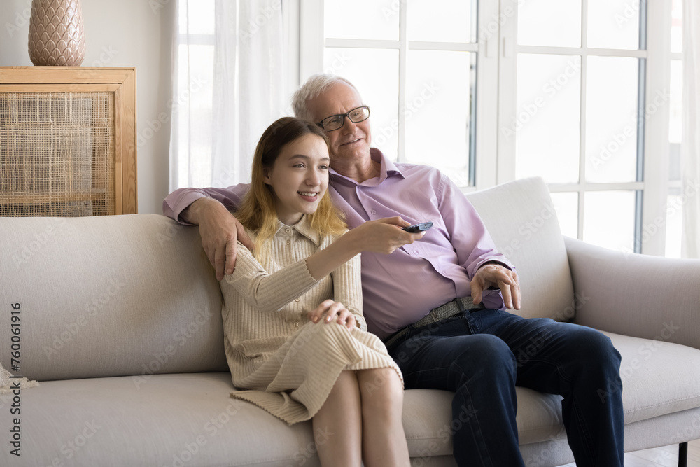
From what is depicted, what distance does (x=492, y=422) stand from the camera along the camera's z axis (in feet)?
4.39

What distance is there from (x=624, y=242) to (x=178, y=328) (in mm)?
2589

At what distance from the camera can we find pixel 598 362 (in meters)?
1.44

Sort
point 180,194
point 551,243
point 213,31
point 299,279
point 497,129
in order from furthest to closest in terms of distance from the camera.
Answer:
point 497,129 > point 213,31 > point 551,243 > point 180,194 > point 299,279

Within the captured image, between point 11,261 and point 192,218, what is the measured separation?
0.45 meters

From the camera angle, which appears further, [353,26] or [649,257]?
[353,26]

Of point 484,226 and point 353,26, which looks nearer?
point 484,226

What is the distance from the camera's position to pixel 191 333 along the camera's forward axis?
170 centimetres

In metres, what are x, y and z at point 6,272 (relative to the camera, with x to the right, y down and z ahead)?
(-0.83, 0.09, 1.58)

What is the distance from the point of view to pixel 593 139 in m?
3.29

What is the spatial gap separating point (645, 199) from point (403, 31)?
1.56m

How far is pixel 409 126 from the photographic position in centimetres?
299

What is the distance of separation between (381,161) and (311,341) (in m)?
0.76

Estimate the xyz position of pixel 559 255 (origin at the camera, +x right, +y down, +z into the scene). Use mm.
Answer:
(692, 72, 2156)

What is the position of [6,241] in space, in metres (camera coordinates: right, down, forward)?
(-0.85, 0.02, 1.61)

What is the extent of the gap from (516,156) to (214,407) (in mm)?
2236

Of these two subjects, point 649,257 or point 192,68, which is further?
point 192,68

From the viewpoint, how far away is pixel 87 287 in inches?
64.4

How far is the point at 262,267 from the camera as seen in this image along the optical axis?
1575 millimetres

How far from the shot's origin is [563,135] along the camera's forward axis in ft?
10.6

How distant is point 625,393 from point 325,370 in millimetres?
754

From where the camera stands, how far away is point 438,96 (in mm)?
3021

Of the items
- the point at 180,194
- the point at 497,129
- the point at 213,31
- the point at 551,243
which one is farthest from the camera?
the point at 497,129
